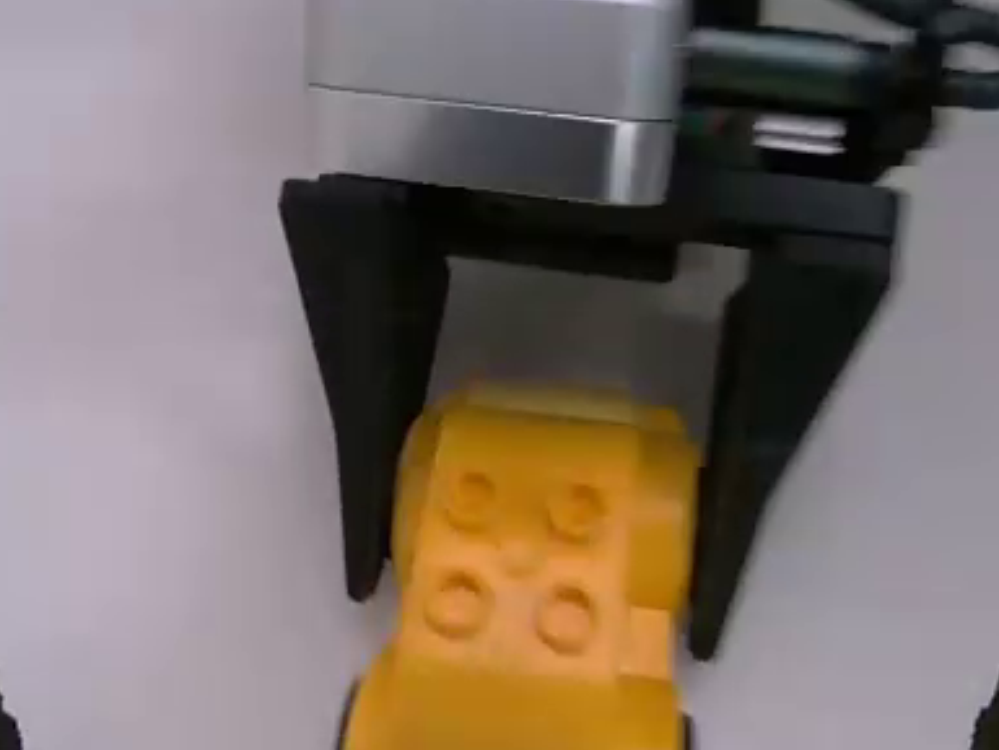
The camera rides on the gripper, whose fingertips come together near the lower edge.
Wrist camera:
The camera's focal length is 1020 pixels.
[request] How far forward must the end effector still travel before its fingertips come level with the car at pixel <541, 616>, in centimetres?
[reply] 5.6 cm
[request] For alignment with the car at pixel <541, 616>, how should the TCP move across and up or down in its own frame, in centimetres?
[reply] Right by 0.8 cm and down by 3.6 cm
